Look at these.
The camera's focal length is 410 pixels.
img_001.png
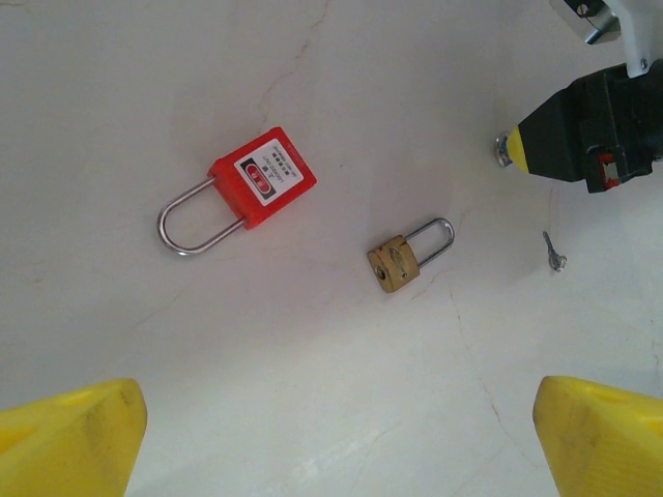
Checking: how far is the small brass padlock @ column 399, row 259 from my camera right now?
0.259 m from the camera.
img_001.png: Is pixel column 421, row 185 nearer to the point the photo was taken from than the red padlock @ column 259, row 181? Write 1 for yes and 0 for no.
0
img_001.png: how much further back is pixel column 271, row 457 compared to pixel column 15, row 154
It's 0.033 m deeper.
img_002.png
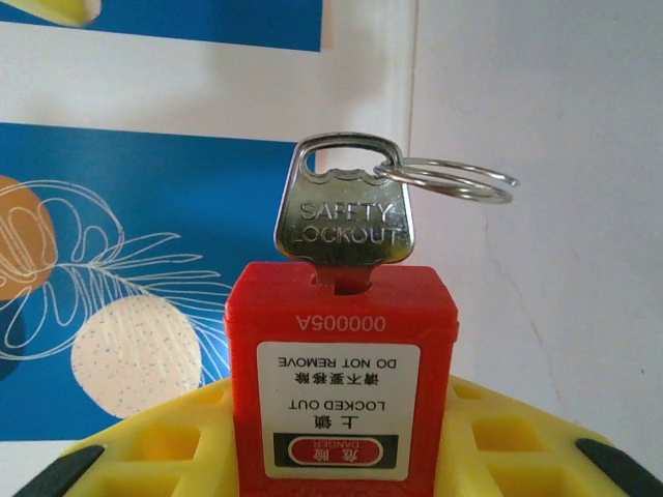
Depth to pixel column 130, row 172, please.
It's about 0.534 m away.
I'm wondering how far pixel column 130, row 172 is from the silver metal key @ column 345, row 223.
0.544 m
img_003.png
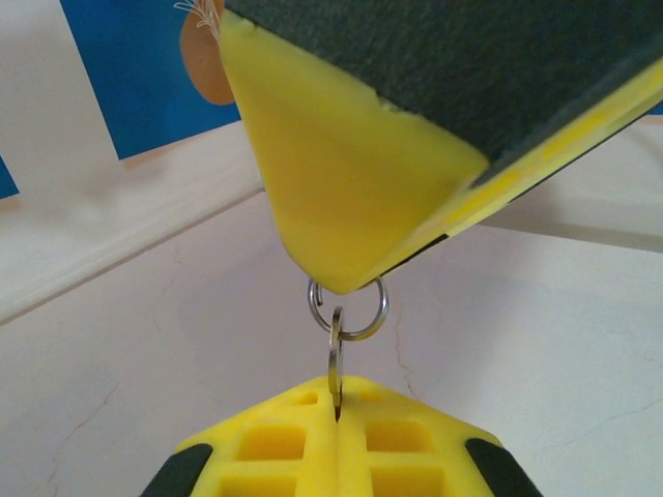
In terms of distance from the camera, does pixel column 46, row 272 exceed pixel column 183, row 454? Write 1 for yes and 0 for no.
1
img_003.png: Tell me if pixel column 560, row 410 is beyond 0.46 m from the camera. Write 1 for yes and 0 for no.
0
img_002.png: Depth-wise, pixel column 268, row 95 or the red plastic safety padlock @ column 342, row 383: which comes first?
The red plastic safety padlock @ column 342, row 383, I think.
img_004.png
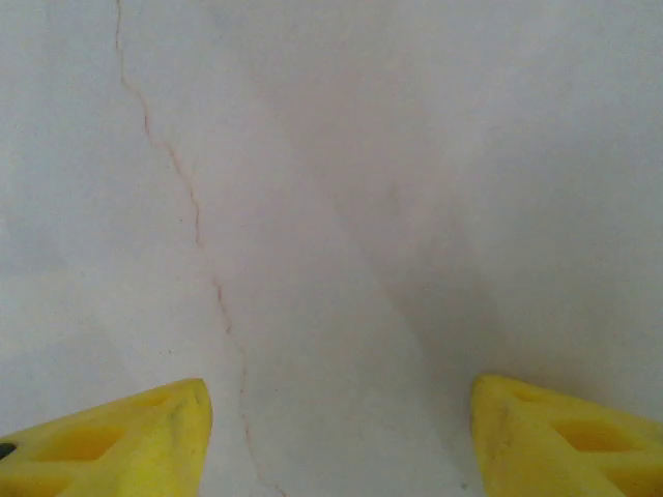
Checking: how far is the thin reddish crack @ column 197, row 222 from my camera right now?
The depth is 0.121 m.
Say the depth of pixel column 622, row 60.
0.073 m from the camera.
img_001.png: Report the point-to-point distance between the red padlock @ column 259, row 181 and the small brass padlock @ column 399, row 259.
It comes to 0.102 m.
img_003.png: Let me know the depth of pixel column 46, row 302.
It's 0.484 m away.
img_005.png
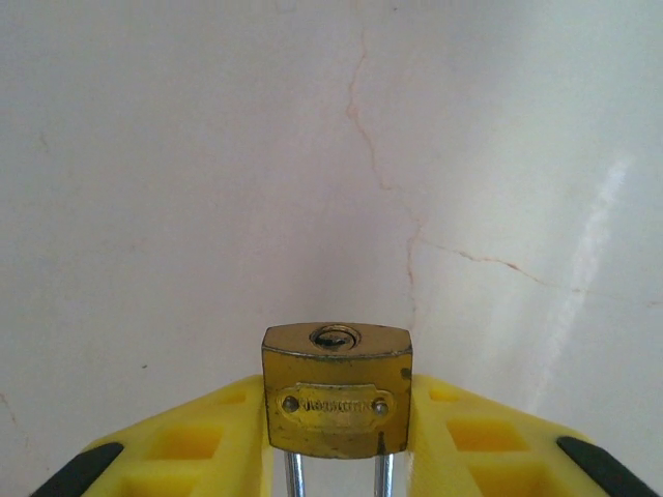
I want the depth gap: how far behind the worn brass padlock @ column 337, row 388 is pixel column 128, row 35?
Pixel column 128, row 35 is 0.066 m farther back.
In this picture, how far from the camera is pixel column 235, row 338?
0.143 m or so.
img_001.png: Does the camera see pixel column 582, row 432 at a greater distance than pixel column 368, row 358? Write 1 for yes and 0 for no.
0
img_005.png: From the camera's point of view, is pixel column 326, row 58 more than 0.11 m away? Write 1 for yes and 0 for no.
1
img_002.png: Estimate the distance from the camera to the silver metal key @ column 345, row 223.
0.071 m from the camera.
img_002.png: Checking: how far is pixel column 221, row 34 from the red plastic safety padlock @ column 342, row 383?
It comes to 0.578 m.
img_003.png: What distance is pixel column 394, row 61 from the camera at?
About 0.037 m from the camera.
